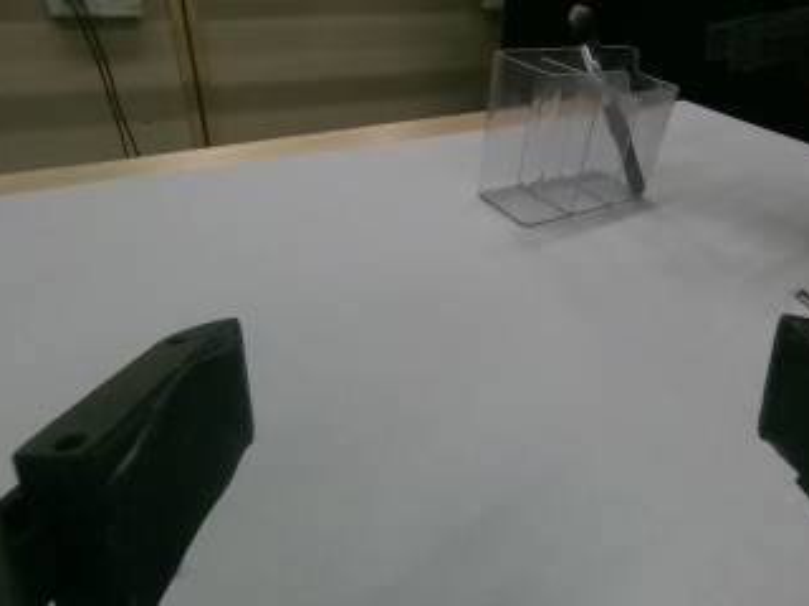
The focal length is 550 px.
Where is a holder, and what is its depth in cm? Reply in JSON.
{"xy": [577, 119], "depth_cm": 34.0}
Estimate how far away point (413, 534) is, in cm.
18.4
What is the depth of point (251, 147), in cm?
49.7
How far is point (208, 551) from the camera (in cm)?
17.3
